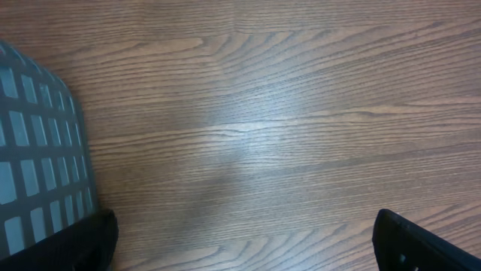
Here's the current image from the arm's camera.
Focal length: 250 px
Tell me which way, left or right, the TCP should go for the grey basket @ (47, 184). Return JSON. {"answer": "left"}
